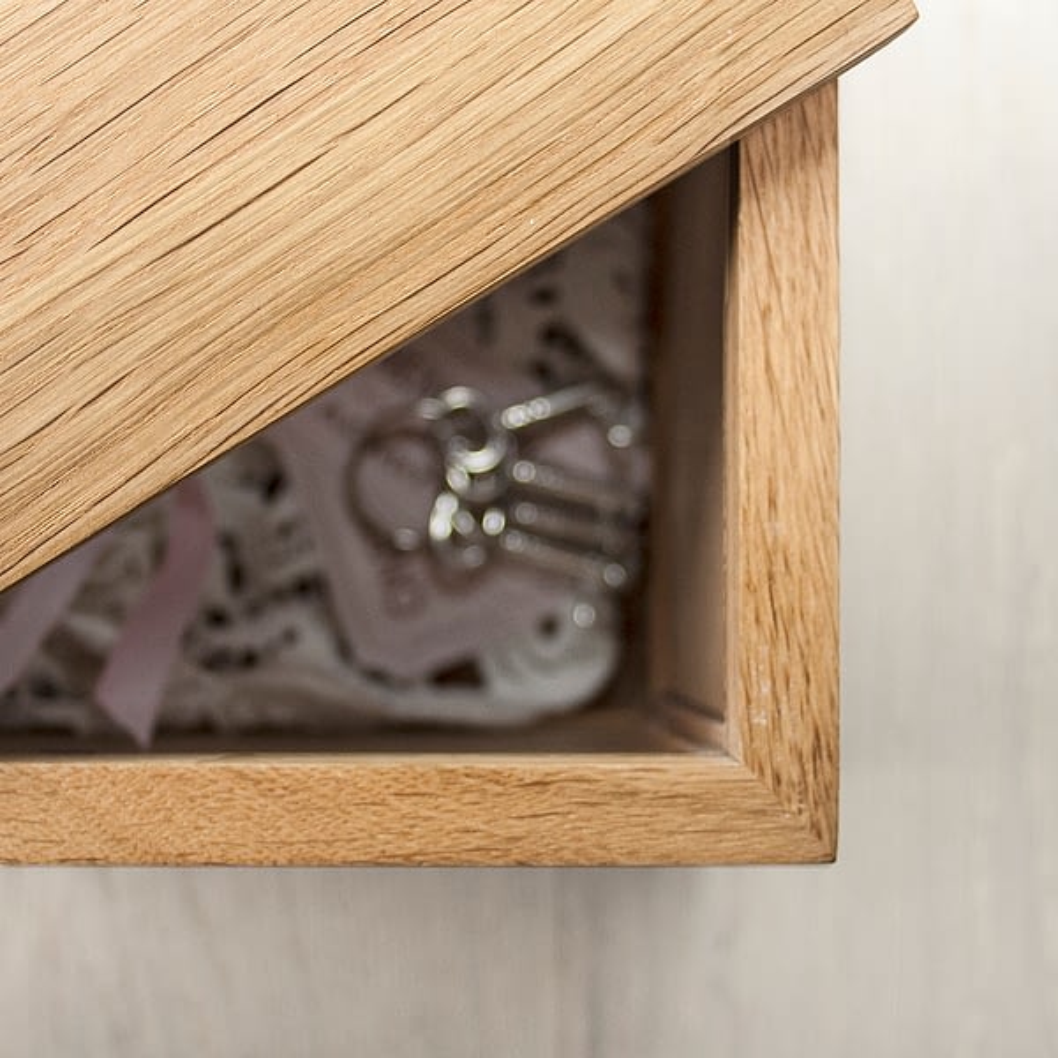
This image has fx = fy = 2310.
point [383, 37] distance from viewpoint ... 33.4 centimeters
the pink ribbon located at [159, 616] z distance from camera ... 40.8 centimeters
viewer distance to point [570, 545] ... 44.9 centimeters
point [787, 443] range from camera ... 34.0 centimeters
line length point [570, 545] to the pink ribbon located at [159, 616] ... 8.5 centimeters
